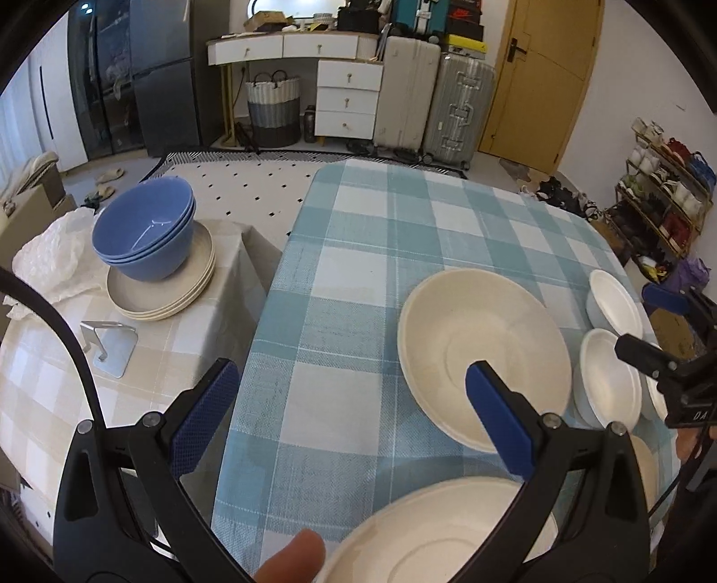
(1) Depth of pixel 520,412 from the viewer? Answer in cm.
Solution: Maybe 6.9 centimetres.
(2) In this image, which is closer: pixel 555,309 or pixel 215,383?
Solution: That's pixel 215,383.
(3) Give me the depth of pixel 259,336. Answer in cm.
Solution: About 27.0 centimetres.
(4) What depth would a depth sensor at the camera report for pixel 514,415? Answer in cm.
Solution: Pixel 514,415 sits about 6.9 centimetres away.
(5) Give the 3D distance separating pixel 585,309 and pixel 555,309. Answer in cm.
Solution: It's about 9.2 centimetres.
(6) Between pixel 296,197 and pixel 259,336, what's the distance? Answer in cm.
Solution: About 120.4 centimetres.
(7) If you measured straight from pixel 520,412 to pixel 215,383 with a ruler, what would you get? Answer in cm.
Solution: It's about 10.6 centimetres.
